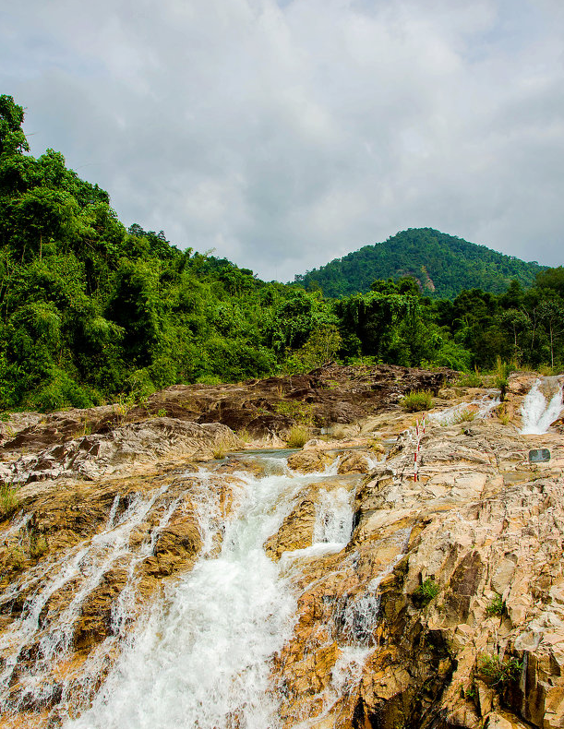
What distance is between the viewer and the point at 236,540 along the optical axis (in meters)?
7.80

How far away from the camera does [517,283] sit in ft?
166

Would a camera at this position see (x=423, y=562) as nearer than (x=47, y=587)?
Yes

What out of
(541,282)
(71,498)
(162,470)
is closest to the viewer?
(71,498)

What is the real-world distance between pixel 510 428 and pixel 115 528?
398 inches

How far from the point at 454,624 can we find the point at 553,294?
47050 millimetres

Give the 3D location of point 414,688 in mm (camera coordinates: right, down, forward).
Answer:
(1353, 3301, 4363)

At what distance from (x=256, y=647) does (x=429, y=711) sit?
242cm

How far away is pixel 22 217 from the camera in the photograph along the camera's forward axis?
68.2ft

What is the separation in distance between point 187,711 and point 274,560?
2347mm

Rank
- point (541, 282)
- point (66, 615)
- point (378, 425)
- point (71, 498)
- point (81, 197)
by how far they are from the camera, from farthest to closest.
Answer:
1. point (541, 282)
2. point (81, 197)
3. point (378, 425)
4. point (71, 498)
5. point (66, 615)

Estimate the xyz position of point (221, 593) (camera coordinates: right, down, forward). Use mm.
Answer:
(-921, 3473, 6507)

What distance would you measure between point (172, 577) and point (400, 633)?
372 cm

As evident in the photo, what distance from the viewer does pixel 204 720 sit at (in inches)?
202

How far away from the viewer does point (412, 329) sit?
30.0 metres

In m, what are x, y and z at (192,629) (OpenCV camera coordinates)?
(-1.28, 3.79, 6.13)

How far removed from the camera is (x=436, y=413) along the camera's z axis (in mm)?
14867

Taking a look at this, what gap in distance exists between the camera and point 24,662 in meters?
6.08

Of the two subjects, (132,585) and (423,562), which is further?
(132,585)

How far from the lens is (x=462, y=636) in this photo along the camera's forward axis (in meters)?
4.39

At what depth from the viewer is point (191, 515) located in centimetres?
793

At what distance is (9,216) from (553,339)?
1332 inches

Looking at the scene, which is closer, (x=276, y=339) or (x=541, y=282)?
(x=276, y=339)
